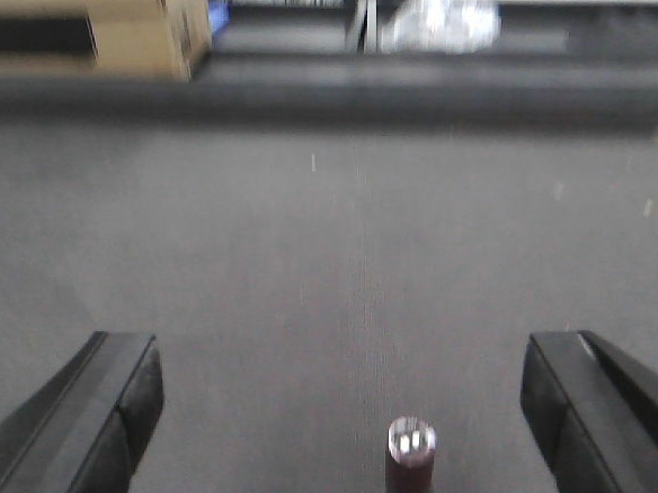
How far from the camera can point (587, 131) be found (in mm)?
850

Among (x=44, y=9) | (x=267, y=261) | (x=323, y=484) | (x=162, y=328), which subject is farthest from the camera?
(x=44, y=9)

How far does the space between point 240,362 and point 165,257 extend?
185 mm

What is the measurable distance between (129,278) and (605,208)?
0.55m

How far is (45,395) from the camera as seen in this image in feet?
0.31

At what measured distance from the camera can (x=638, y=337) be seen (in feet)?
1.64

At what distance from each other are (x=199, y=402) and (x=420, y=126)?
1.929 ft

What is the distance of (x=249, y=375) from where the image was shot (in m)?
0.47

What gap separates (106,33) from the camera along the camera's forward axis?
0.79m

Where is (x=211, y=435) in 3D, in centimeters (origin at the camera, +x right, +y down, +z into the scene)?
(-8.7, 14.0, 42.4)

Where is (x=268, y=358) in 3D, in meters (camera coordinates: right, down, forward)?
(-0.052, 0.096, 0.484)

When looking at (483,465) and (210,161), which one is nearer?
(483,465)

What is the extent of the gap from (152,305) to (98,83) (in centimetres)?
47.2

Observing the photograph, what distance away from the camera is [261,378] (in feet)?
1.53

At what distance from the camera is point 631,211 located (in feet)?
2.15

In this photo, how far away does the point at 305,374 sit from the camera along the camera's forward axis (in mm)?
467

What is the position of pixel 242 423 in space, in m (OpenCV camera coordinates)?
(-0.065, 0.134, 0.431)

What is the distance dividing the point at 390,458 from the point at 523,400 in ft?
0.91

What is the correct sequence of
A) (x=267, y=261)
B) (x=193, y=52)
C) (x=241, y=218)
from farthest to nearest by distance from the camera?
(x=193, y=52)
(x=241, y=218)
(x=267, y=261)

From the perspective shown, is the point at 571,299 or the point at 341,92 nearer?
the point at 571,299

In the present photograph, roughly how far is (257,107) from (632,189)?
0.55 meters

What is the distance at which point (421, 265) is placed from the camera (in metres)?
0.58

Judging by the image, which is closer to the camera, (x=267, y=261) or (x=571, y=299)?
(x=571, y=299)
